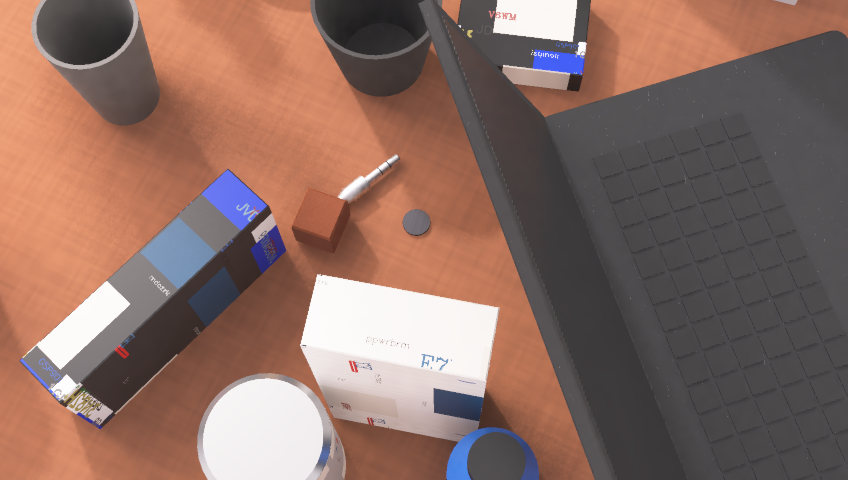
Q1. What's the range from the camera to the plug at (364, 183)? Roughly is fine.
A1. about 0.77 meters

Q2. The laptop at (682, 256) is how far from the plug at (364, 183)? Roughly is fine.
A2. about 0.22 meters

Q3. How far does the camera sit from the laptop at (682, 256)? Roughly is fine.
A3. about 0.75 meters

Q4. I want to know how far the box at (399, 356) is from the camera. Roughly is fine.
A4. about 0.55 meters

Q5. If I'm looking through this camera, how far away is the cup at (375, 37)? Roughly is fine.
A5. about 0.82 meters

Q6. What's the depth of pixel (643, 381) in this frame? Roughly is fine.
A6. about 0.69 meters

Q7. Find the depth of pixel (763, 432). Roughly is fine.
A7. about 0.71 meters

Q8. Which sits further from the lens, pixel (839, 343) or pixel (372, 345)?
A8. pixel (839, 343)

